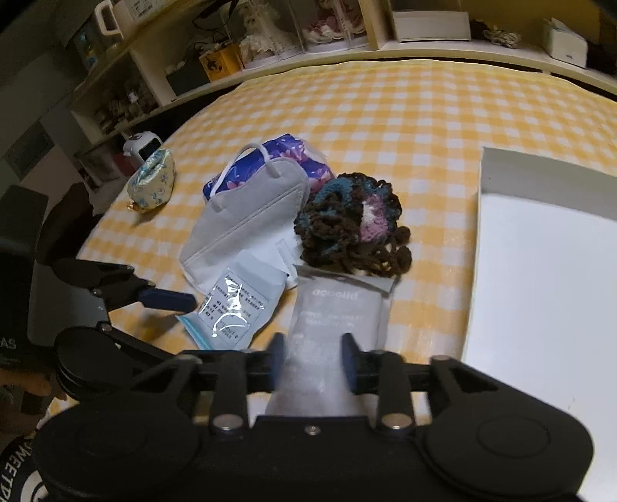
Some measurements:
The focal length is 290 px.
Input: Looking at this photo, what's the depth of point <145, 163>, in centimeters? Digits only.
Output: 33.1
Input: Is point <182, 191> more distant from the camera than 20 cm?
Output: yes
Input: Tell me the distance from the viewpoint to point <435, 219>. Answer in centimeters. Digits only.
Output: 24.1
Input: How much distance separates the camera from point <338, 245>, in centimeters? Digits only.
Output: 20.9
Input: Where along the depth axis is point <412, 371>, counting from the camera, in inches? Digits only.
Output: 3.3
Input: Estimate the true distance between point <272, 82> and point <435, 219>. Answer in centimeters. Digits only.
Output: 50.2
